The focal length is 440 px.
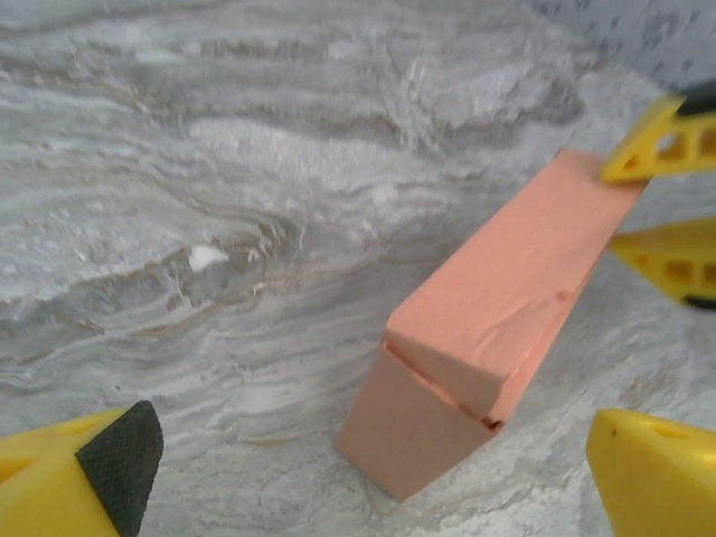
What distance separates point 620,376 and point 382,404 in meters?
0.188

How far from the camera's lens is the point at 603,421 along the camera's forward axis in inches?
3.44

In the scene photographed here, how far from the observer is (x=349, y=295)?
10.18 inches

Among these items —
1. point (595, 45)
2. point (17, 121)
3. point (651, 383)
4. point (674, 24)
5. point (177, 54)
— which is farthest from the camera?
point (595, 45)

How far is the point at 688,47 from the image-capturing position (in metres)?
0.548

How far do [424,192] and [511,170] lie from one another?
0.093m

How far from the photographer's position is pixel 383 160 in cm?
34.2

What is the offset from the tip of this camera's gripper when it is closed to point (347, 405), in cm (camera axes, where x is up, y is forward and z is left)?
(-3.3, 12.6, 0.9)

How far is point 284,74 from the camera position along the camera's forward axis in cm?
38.9

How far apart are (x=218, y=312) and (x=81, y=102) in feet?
0.679

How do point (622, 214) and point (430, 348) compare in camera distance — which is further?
point (622, 214)

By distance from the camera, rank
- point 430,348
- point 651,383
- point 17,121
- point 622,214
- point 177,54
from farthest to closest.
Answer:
point 177,54 > point 17,121 > point 651,383 > point 622,214 > point 430,348

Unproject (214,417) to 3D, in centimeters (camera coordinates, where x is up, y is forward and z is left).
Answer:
(-6.9, 20.2, 6.9)

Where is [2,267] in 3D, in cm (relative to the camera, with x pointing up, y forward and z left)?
(0.1, 22.5, 18.7)

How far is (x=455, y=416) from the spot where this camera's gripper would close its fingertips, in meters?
0.042

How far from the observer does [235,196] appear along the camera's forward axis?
28.8cm

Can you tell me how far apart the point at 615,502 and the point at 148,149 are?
318 millimetres

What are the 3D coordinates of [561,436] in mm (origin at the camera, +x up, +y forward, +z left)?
(-89, 231, -105)

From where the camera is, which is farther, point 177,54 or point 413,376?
point 177,54

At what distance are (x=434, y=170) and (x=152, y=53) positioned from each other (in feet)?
0.848

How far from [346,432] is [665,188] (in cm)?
38.6

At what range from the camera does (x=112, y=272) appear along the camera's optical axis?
0.777 feet

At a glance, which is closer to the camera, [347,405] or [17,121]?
[347,405]

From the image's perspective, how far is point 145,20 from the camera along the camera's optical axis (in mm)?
397

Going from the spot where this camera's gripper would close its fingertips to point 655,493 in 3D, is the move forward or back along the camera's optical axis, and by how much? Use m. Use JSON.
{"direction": "back", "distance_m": 0.021}

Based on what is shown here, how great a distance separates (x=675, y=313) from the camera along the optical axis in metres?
0.304

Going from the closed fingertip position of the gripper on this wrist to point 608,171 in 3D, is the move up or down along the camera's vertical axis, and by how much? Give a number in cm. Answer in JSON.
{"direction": "up", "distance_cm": 7.5}
